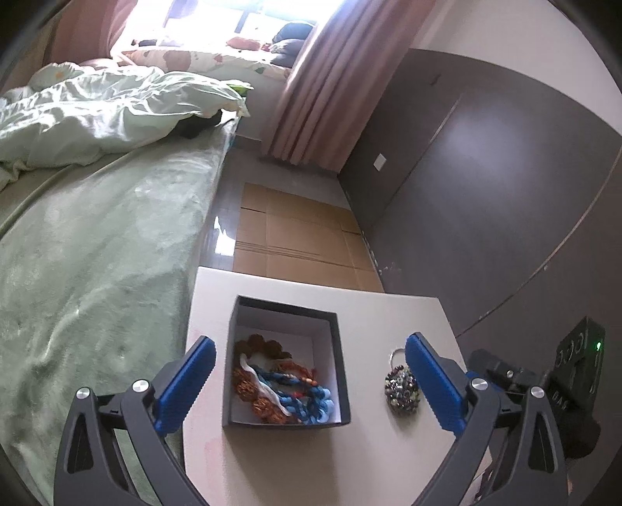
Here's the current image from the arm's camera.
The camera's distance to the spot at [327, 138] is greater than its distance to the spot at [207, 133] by 89 centimetres.
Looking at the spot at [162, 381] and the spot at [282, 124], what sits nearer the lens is the spot at [162, 381].
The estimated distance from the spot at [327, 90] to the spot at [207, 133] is 97 centimetres.
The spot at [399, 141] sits 112 centimetres from the camera.
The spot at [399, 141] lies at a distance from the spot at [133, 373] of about 140 centimetres.
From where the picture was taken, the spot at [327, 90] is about 114 centimetres away.
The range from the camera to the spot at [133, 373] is 17 centimetres.
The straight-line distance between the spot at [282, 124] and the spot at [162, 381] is 156 centimetres.
